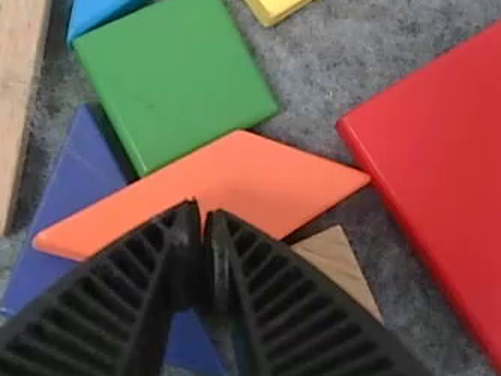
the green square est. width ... 3 cm
